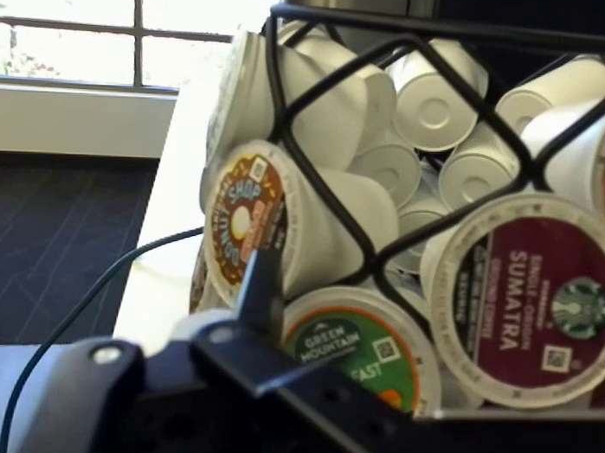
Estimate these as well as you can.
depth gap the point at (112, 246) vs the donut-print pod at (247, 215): 2.716 meters
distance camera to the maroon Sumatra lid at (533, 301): 0.144 meters
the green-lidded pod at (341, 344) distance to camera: 0.165 meters
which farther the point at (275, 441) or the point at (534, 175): the point at (534, 175)
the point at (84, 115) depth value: 3.825 meters
